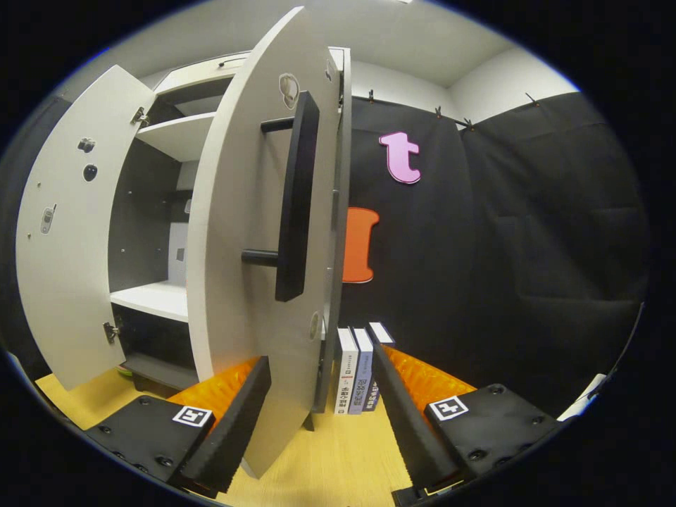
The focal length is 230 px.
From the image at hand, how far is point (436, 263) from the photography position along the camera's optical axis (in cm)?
85.8

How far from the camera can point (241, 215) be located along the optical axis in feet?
0.45

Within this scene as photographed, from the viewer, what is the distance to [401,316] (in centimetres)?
83.5

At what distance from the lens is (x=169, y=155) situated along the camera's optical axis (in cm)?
47.4

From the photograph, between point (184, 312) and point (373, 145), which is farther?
point (373, 145)

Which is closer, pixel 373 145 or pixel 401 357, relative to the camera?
pixel 401 357

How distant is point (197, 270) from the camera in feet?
0.35

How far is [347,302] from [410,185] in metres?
0.59

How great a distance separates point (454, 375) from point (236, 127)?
1201 millimetres

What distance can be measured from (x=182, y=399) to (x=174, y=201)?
710mm

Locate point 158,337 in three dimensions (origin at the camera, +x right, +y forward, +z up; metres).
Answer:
(-0.522, 0.462, -0.282)

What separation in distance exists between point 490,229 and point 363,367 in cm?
82.3

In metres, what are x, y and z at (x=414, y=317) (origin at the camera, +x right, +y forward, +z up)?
(0.313, 0.841, -0.290)

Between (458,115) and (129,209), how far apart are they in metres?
1.65

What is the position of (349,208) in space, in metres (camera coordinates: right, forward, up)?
(0.045, 0.814, 0.189)

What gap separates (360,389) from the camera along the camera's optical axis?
1.481 feet

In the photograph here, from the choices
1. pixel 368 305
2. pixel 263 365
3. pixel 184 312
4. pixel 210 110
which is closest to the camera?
pixel 263 365

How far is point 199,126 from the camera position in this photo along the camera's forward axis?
0.35 meters

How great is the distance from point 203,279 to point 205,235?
0.03 metres

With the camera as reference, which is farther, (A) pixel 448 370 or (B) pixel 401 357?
(A) pixel 448 370

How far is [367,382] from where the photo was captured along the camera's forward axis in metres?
0.45

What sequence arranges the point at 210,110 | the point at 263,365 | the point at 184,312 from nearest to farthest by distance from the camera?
the point at 263,365
the point at 184,312
the point at 210,110

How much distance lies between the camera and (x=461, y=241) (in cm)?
87.3
